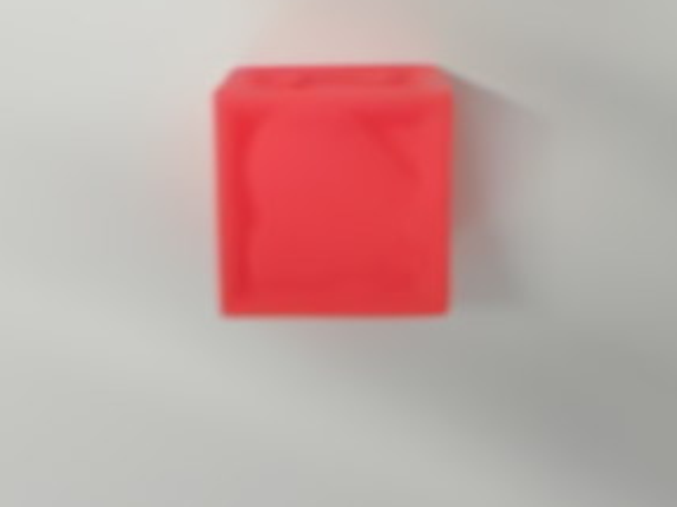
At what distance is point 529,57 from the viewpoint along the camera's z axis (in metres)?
0.314

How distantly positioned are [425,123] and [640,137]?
79mm

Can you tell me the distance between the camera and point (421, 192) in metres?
0.272

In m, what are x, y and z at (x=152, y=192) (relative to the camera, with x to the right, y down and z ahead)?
(-0.050, -0.017, 0.323)

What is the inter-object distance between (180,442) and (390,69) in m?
0.123

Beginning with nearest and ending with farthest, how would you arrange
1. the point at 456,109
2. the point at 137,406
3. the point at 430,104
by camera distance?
the point at 430,104
the point at 456,109
the point at 137,406

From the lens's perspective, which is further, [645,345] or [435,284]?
[645,345]

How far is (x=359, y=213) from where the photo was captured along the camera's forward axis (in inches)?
10.72

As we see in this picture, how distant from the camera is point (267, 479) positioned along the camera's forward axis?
13.60 inches

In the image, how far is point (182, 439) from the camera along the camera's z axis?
1.123 ft

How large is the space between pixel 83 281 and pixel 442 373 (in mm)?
103

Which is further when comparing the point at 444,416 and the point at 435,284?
the point at 444,416

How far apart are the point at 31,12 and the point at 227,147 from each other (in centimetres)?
8.0

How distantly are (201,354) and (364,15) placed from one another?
0.341ft

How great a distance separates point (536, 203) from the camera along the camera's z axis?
32.4cm

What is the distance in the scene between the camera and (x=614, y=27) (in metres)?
0.312

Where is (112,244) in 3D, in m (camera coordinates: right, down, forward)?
(-0.062, -0.003, 0.327)

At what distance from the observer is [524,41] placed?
12.31 inches

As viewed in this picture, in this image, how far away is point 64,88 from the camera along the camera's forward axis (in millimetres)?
316

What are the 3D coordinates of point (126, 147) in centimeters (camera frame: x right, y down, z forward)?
(-5.7, -2.8, 32.0)

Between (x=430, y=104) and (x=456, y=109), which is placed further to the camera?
(x=456, y=109)

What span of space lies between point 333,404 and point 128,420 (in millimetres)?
59

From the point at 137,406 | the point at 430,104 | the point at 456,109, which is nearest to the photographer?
the point at 430,104
